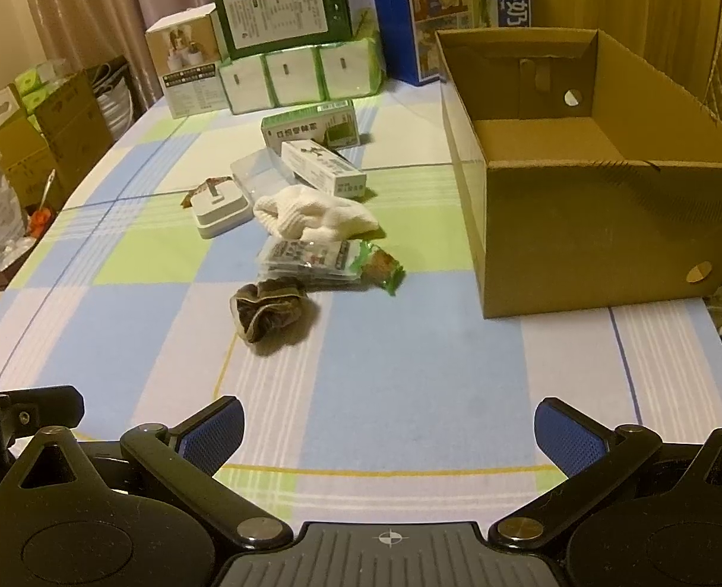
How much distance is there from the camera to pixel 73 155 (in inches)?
47.55

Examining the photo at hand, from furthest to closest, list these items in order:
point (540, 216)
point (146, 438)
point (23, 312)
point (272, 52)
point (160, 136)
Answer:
1. point (160, 136)
2. point (272, 52)
3. point (23, 312)
4. point (540, 216)
5. point (146, 438)

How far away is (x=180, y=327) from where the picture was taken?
376mm

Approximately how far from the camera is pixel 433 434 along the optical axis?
0.27m

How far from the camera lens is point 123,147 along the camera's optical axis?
713 mm

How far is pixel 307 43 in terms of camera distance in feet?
1.98

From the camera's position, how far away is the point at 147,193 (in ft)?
1.88

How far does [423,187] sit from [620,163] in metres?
0.26

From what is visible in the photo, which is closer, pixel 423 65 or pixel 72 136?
pixel 423 65

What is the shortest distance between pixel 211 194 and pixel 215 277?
4.15 inches

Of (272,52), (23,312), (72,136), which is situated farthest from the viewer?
(72,136)

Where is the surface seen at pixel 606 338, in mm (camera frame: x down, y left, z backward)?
(34, -182, -295)

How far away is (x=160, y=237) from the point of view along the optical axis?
1.593ft

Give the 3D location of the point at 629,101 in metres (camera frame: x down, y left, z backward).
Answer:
(-0.220, -0.302, -0.406)

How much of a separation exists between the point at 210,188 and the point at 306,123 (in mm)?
145

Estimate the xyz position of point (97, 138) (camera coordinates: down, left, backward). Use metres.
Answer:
(-0.567, 0.980, -1.366)

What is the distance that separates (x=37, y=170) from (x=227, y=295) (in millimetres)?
1211

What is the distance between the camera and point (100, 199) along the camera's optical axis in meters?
0.59

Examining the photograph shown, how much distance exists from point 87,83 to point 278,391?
62.58 inches

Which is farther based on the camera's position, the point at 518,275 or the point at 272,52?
the point at 272,52

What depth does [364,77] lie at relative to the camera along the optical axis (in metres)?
0.63

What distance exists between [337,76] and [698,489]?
69.5 centimetres

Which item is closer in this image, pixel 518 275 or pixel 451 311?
pixel 518 275
